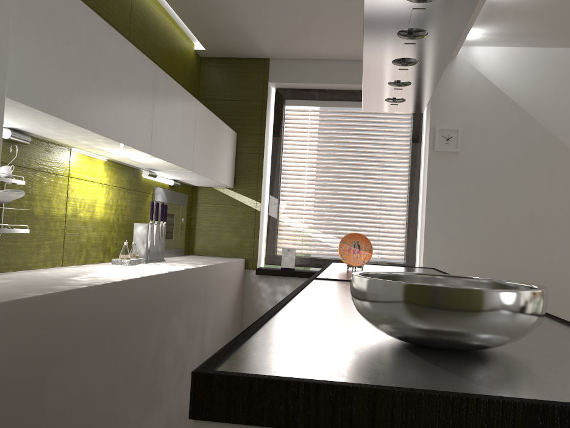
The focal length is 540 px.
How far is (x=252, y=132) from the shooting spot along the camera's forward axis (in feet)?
14.0

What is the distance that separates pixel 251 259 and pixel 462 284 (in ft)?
10.8

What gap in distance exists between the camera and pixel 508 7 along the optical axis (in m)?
3.28

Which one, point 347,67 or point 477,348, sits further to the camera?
point 347,67

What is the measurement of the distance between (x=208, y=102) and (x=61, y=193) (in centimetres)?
209

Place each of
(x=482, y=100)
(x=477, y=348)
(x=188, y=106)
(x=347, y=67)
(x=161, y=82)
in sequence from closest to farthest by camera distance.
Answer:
1. (x=477, y=348)
2. (x=161, y=82)
3. (x=188, y=106)
4. (x=482, y=100)
5. (x=347, y=67)

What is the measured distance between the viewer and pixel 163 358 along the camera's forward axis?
2518mm

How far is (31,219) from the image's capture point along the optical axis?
2.24m

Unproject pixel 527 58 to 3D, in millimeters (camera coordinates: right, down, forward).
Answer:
(1761, -1127, 3906)

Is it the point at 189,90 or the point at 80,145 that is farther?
the point at 189,90

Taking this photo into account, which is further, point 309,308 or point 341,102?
point 341,102

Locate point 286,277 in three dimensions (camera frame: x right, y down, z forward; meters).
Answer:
(0.01, 0.49, 4.19)

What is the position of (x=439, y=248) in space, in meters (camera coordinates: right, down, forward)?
(1.13, 0.25, 3.93)

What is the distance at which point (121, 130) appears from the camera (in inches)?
88.7

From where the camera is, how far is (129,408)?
217cm

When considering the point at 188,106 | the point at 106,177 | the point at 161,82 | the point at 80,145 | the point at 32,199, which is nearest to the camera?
the point at 32,199

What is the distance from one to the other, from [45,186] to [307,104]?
2525 mm

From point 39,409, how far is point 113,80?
1250mm

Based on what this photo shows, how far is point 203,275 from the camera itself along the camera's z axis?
3.10 meters

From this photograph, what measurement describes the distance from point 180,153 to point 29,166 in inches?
36.3

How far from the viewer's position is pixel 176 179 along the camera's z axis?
3.78 metres

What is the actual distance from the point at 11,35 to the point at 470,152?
320 centimetres

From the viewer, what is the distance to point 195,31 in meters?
3.79
